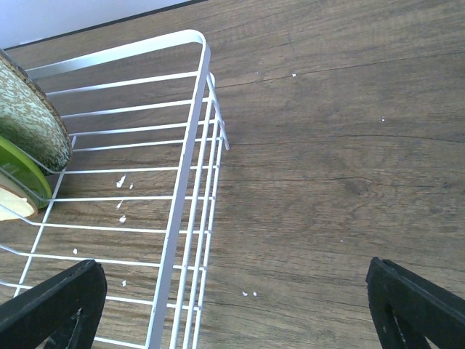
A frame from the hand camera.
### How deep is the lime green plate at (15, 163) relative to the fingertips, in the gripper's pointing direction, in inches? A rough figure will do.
6

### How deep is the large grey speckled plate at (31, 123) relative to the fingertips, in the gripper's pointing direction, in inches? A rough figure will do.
8

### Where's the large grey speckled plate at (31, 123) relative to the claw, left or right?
left

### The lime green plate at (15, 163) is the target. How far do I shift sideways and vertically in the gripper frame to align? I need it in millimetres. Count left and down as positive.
[201, 28]

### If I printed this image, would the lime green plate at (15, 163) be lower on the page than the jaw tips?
no

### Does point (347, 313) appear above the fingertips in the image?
no

